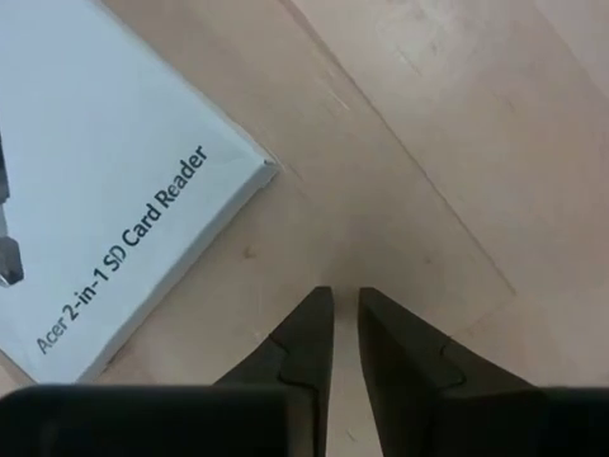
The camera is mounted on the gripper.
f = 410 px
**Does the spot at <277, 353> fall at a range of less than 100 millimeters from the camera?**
Yes.

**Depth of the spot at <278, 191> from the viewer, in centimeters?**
~10.8 centimeters.

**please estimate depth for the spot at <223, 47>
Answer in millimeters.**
~105 millimeters.

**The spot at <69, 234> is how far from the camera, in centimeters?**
~10.2 centimeters.

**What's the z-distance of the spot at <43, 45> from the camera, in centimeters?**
~9.8 centimeters.

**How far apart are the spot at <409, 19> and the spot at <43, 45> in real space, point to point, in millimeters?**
~88 millimeters.

